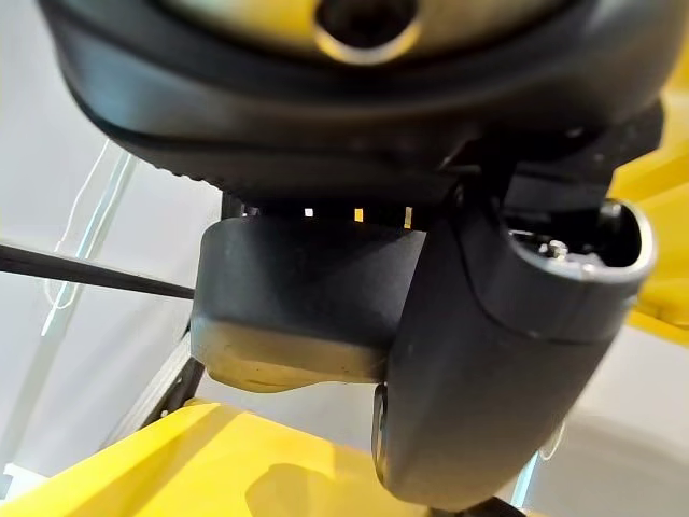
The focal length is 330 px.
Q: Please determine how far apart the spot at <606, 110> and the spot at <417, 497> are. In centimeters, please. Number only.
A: 10.4
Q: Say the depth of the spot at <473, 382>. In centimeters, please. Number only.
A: 6.6
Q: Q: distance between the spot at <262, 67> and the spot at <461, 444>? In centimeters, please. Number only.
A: 8.4
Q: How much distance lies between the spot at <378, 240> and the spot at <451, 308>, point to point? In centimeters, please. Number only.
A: 3.6
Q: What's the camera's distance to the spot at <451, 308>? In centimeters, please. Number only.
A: 6.4
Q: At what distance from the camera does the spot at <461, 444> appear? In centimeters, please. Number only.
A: 7.6
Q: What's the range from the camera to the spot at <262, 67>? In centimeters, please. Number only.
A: 4.7
